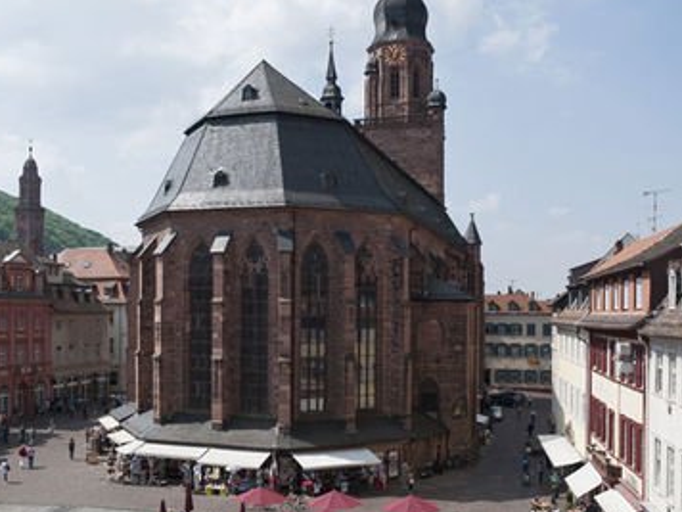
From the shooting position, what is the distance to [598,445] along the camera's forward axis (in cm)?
3242

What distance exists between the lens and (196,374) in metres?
44.2

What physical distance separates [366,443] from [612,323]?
1668 centimetres

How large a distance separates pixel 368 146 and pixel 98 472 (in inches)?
1135

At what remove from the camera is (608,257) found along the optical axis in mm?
51458

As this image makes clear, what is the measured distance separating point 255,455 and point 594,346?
16409mm

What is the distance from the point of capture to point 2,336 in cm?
5960

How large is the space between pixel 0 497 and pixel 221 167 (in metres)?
20.6

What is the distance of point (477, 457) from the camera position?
50.2 meters

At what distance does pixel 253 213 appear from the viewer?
43.5 meters

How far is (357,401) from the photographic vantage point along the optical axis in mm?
43596

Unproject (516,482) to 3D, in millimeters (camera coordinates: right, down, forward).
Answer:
(9128, 11835, 42692)

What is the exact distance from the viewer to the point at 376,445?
41.6 metres

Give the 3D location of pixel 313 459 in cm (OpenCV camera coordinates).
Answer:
(-134, 966, 3857)

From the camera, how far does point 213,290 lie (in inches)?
1685

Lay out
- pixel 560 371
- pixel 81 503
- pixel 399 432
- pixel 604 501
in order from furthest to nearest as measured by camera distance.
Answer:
1. pixel 560 371
2. pixel 399 432
3. pixel 81 503
4. pixel 604 501

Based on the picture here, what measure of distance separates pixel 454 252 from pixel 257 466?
29.6m

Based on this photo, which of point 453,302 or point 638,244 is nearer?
point 638,244

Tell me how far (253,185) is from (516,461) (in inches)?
899

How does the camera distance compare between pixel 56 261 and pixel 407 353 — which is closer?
pixel 407 353

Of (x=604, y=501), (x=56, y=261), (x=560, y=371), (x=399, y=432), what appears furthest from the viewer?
(x=56, y=261)

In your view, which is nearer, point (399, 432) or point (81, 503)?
point (81, 503)

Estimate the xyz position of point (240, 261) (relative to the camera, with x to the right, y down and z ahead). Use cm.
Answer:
(-538, 35, 4376)
